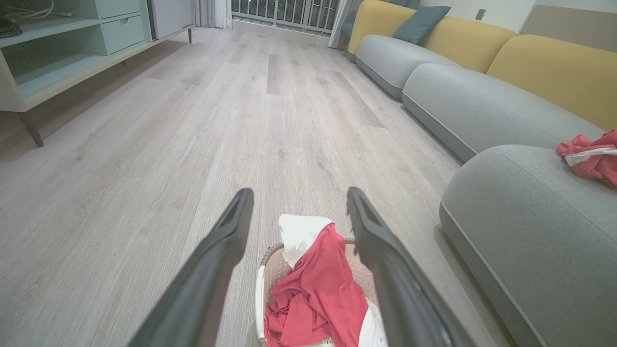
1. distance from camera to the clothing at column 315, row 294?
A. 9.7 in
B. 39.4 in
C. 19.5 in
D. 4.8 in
C. 19.5 in
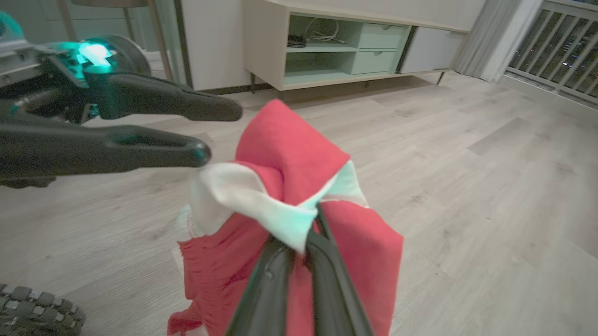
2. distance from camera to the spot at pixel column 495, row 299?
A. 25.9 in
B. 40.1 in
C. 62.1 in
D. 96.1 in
A. 25.9 in
